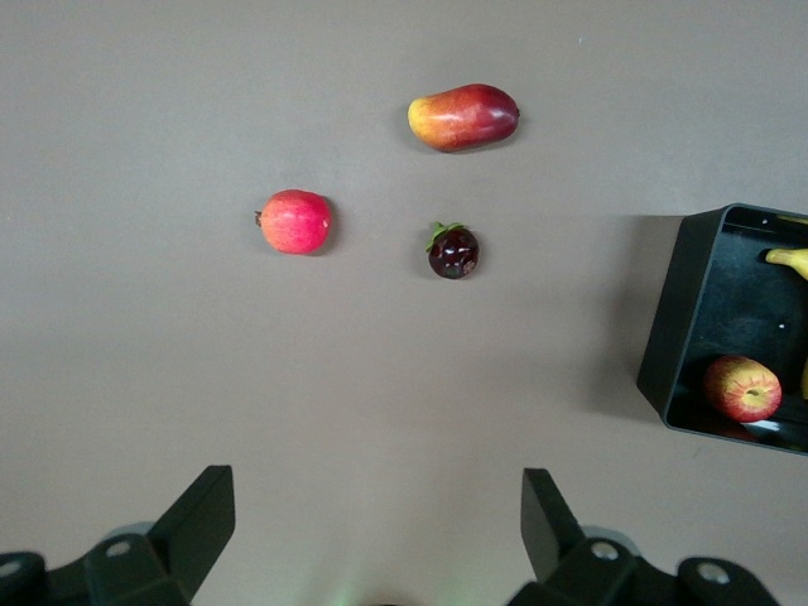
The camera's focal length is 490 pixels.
In image coordinates, must the red fruit located at 467,116 move up or down to reach the banana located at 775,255?
down
The banana is where the red fruit located at 467,116 has to end up. Which way does it move, left or right?
right
Seen from the wrist camera, is moving the box located at 727,302 toward the red fruit located at 467,116 a move to the right or to the left?
left
Horizontally, relative to the red fruit located at 467,116, is the apple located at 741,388 left or right in the picture?
right
Vertically in the frame, which direction is the box located at 727,302 from the red fruit located at 467,116: down or up?
down
relative to the banana, is the apple down or up in the photo
down
